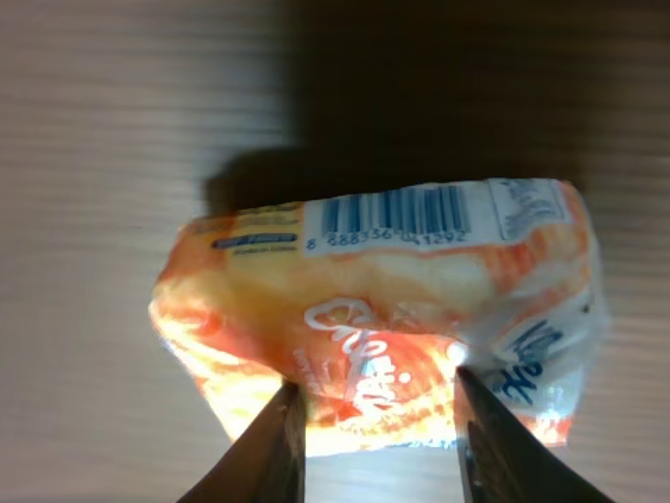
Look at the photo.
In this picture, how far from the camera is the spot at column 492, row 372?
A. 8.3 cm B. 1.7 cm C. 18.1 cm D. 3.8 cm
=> A
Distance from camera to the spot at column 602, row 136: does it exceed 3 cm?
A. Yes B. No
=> A
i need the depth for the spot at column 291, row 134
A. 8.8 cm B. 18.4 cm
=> A
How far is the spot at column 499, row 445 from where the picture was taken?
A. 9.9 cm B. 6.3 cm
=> B
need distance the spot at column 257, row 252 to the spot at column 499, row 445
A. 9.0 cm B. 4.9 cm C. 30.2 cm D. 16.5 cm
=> B
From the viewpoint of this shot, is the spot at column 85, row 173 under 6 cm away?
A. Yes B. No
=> B
